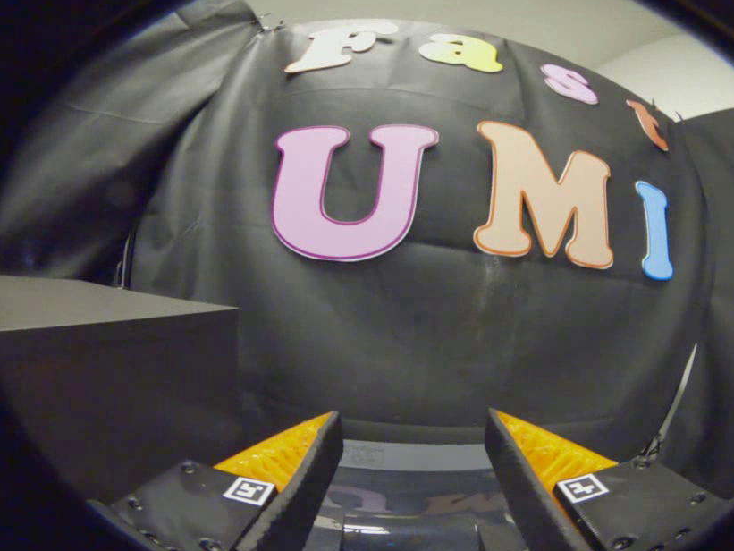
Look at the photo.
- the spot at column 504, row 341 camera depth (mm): 452
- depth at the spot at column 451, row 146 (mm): 489
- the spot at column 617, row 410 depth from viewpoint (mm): 401
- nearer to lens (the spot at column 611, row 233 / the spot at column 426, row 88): spot at column 611, row 233
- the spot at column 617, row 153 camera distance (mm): 454
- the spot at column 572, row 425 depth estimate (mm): 415
